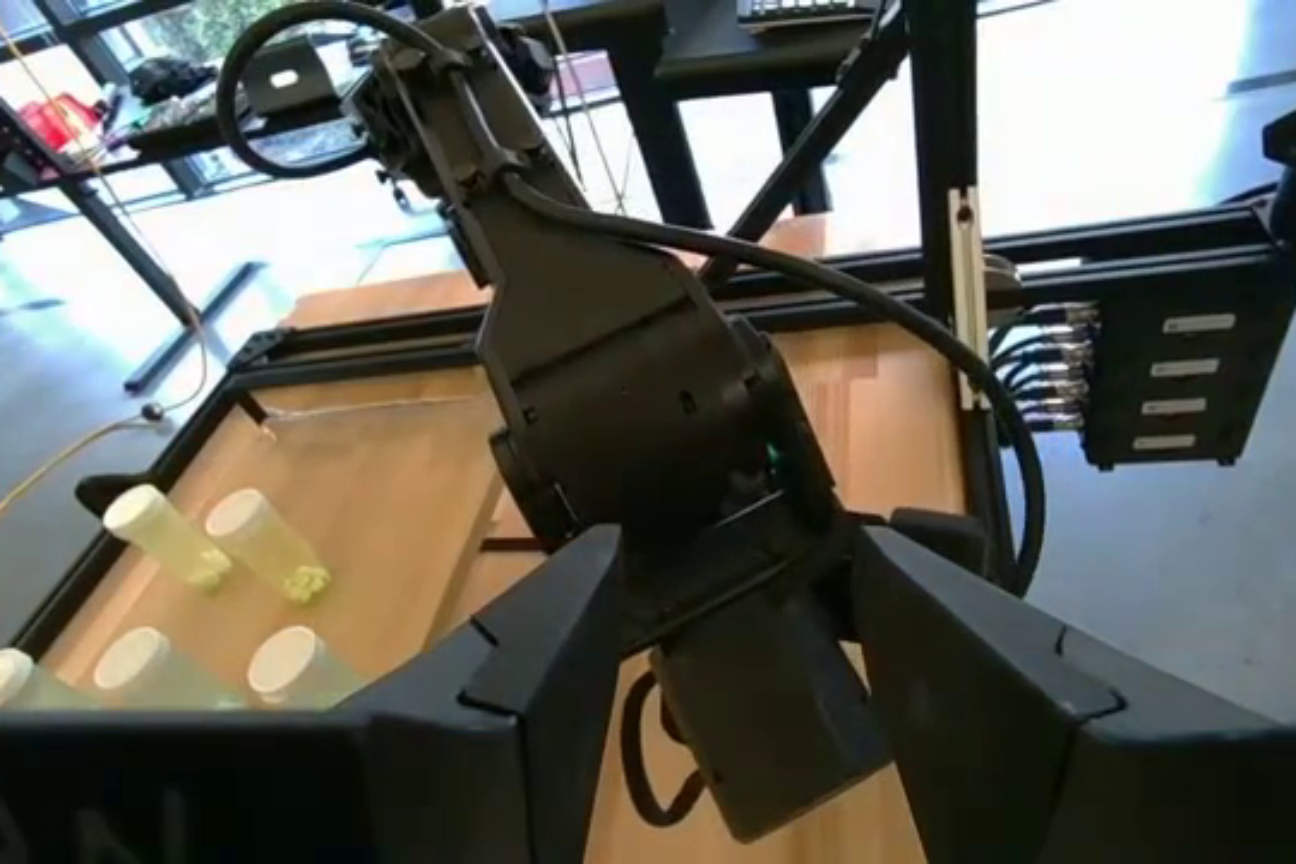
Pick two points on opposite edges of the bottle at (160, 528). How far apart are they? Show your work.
Real size ≈ 6.4 cm
Edge pixels: (117, 500), (226, 573)
Size in pixels = √((226 − 117)² + (573 − 500)²) = 131 px
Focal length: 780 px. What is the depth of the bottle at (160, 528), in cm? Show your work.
Depth = focal length × real size ÷ size in pixels = 780 × 6.4 ÷ 131 = 38.1 cm
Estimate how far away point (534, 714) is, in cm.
6.2
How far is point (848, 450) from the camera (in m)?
0.55
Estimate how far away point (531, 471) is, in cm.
19.7
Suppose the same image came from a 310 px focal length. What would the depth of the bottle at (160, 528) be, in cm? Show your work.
Depth = focal length × real size ÷ size in pixels = 310 × 6.4 ÷ 131 = 15.1 cm
